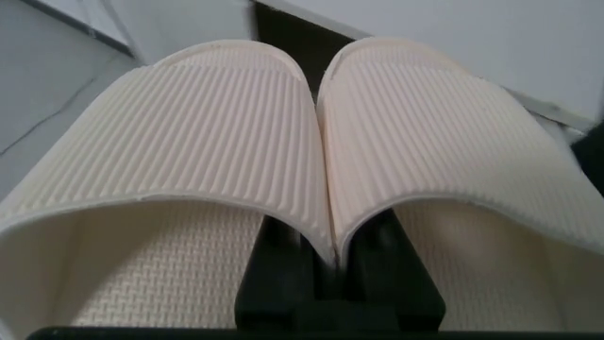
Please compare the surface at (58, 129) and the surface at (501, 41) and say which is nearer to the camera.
the surface at (501, 41)

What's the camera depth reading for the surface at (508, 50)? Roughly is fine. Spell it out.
forty-one centimetres

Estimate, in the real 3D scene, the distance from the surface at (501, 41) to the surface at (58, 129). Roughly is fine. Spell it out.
one hundred thirty-eight centimetres

